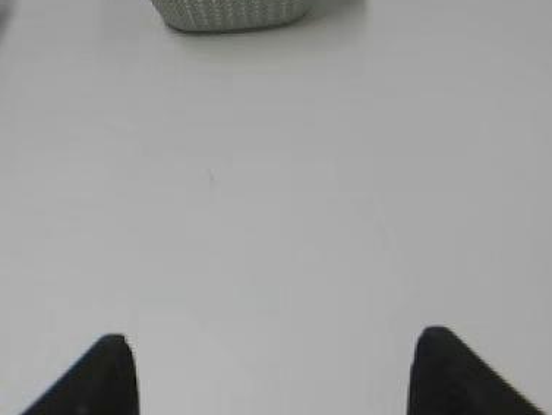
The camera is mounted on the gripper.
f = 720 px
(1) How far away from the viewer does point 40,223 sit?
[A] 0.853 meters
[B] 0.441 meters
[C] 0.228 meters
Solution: B
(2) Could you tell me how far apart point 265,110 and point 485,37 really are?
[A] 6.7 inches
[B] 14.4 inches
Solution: A
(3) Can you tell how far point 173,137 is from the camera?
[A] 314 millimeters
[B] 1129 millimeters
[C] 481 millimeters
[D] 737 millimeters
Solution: C
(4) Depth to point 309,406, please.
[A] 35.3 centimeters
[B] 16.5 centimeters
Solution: A
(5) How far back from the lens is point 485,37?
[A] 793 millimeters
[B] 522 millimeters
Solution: B
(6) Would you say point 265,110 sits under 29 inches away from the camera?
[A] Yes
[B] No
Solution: A
